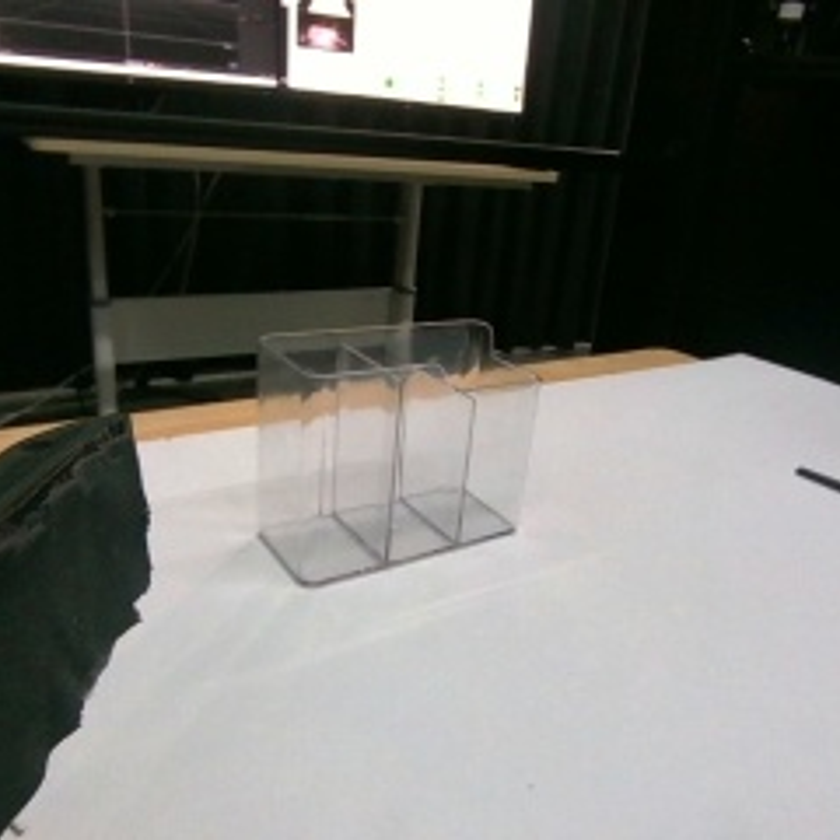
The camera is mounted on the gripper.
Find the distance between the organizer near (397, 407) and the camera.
Somewhere near 33.4 centimetres.
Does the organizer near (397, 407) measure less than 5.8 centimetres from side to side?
no
